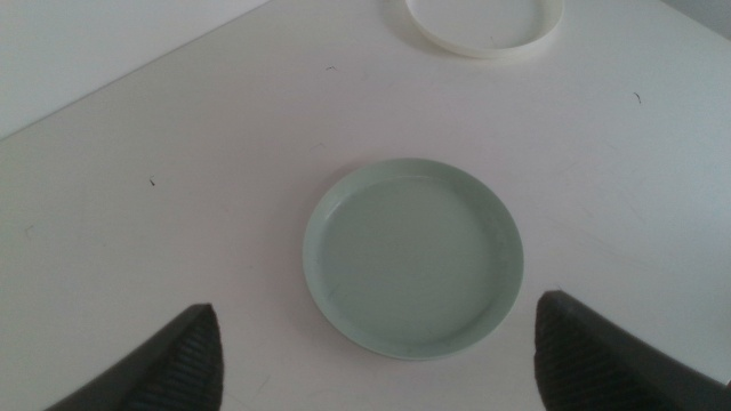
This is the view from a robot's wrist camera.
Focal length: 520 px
Horizontal alignment with the green bowl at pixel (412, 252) requires moving which way, left or right? Answer: right
Give me the range from the camera to the green bowl. Answer: 469 mm
